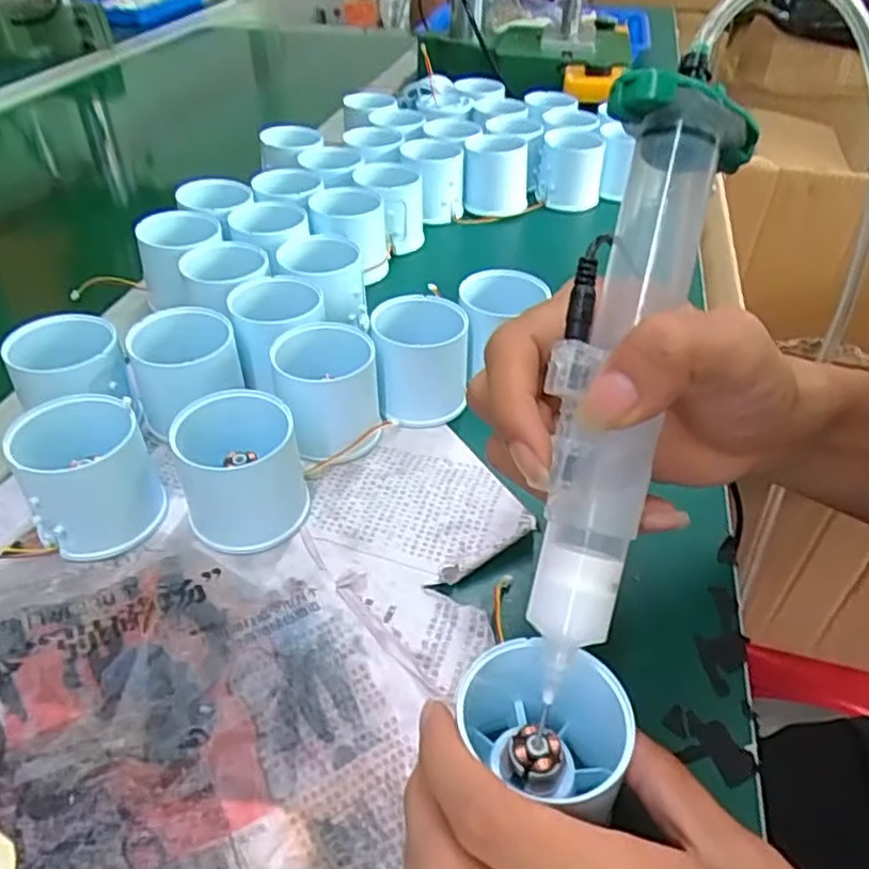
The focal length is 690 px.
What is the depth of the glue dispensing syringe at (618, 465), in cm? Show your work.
Endpoints: (728, 97), (541, 724)
Actual size ≈ 19.8 cm
Size in pixels = √((728 - 541)² + (724 - 97)²) = 654 px
Depth = focal length · actual size / size in pixels = 690 · 19.8 / 654 = 20.9 cm
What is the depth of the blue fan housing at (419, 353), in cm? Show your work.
Endpoints: (419, 294), (419, 427)
Actual size ≈ 7.2 cm
Size in pixels = 427 - 294 = 133 px
Depth = focal length · actual size / size in pixels = 690 · 7.2 / 133 = 37.4 cm
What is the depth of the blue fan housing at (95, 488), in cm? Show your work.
Endpoints: (55, 399), (118, 555)
Actual size ≈ 7.5 cm
Size in pixels = √((118 - 55)² + (555 - 399)²) = 168 px
Depth = focal length · actual size / size in pixels = 690 · 7.5 / 168 = 30.8 cm
